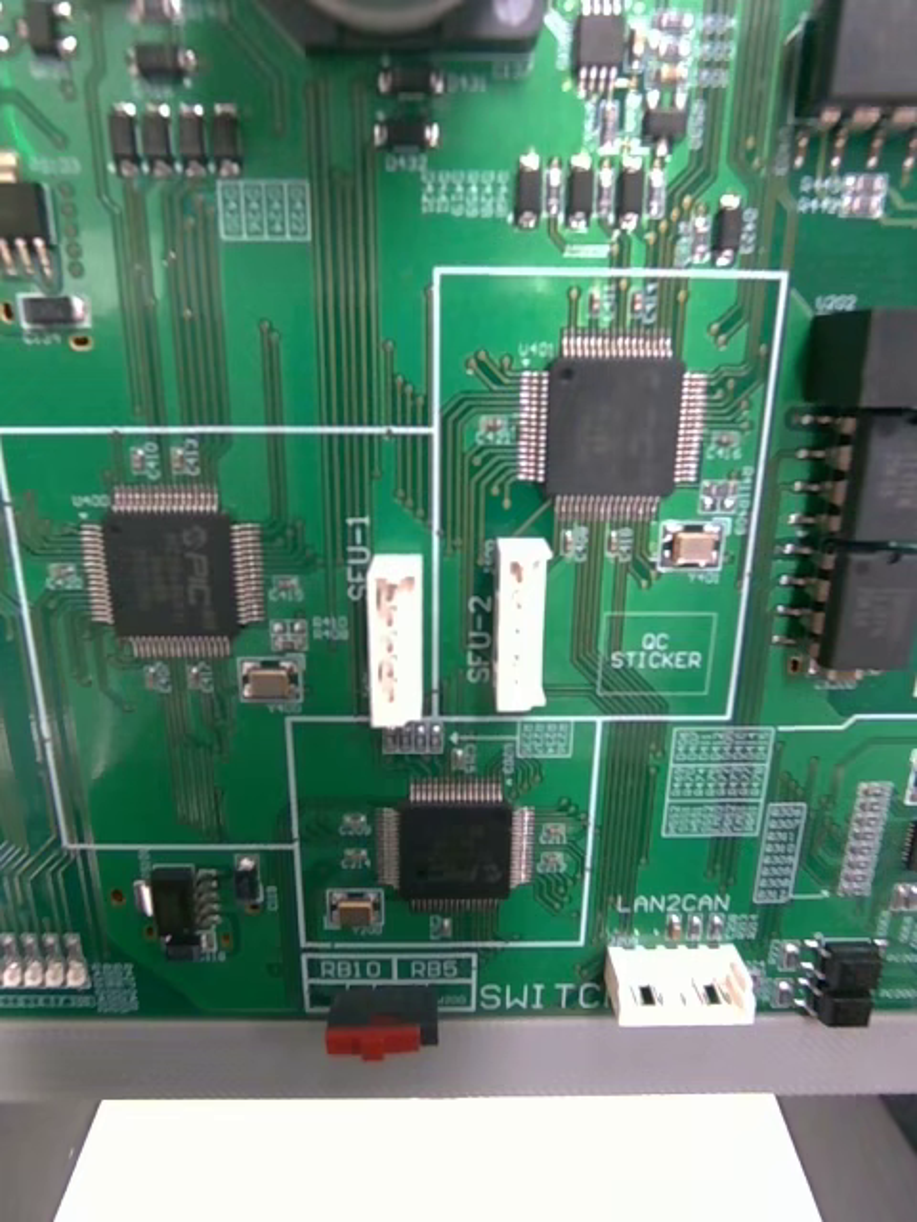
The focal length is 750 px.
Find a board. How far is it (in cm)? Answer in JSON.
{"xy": [249, 392], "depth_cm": 5.5}
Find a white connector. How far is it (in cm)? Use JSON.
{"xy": [520, 569], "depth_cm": 5.5}
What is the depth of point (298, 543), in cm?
5.8
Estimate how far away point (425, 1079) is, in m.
0.075
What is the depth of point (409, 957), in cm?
7.1
